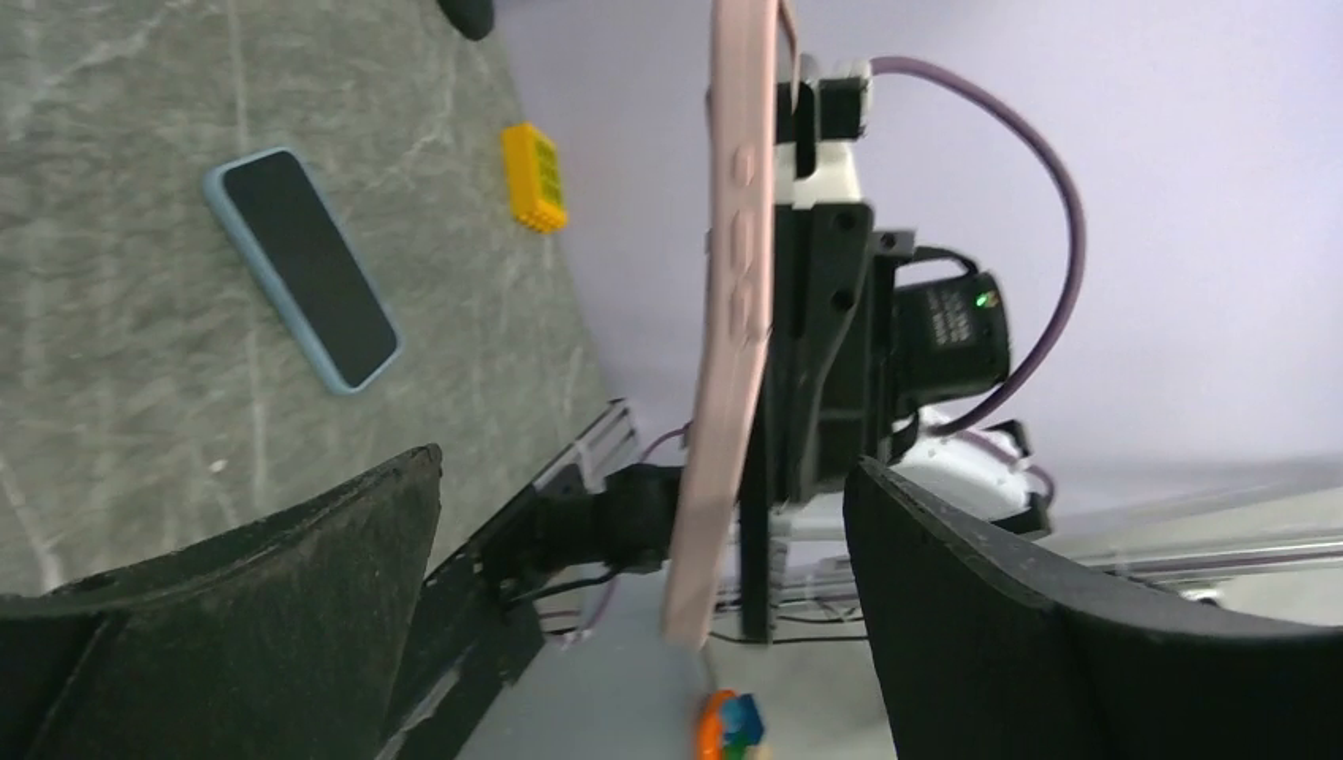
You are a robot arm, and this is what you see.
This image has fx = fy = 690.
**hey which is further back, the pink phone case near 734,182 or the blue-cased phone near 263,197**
the blue-cased phone

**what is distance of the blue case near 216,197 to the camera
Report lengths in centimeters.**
~37.4 cm

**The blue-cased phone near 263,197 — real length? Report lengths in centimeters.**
~15.0 cm

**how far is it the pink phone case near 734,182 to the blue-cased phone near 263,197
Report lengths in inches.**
~14.6 in

